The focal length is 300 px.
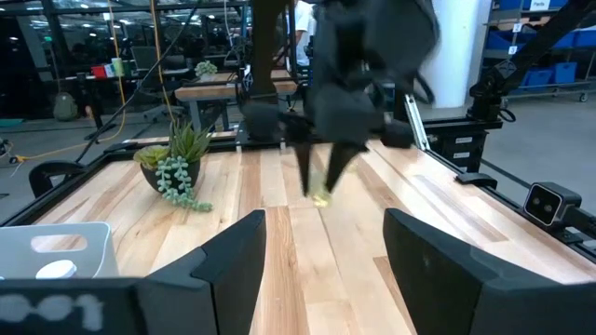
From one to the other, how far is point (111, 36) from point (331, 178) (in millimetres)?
4412

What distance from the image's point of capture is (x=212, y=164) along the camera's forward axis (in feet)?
2.223

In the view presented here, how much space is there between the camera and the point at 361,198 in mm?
497

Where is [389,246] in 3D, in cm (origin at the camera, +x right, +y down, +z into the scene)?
(2.9, 2.5, 9.9)

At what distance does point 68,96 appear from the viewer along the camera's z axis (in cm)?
395.5

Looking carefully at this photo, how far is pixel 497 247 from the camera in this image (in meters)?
0.365

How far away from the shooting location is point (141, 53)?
3.511 m

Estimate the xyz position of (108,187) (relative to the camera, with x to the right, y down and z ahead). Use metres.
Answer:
(-0.376, 0.033, 0.586)

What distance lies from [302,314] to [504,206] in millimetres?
357

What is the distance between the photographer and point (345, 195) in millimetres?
507

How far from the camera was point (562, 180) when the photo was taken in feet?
7.677

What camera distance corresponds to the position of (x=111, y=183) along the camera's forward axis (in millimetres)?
600

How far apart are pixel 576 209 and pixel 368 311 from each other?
290mm

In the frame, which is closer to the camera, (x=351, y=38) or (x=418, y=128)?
(x=351, y=38)

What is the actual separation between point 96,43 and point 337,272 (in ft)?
14.950

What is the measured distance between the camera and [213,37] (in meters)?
3.437

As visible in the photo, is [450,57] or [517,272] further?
[450,57]

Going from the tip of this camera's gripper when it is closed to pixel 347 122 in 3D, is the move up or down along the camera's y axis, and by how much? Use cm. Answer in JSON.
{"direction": "up", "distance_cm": 6.3}

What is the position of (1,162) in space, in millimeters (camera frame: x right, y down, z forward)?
(-3200, -91, 3196)

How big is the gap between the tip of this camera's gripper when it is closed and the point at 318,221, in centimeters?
33.7

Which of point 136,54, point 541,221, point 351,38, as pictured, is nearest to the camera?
point 351,38

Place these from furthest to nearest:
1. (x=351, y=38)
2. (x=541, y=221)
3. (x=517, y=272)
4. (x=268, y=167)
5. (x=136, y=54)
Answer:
(x=136, y=54) → (x=268, y=167) → (x=541, y=221) → (x=351, y=38) → (x=517, y=272)

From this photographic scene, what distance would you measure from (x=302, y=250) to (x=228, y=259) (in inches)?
12.74

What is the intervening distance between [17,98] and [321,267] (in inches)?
205.72

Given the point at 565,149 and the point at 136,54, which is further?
the point at 136,54

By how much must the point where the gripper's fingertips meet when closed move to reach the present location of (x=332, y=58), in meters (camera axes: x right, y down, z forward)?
(0.021, -0.128, 0.181)

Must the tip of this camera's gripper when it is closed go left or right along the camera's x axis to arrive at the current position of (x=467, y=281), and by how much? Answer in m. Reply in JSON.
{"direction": "right", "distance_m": 0.023}
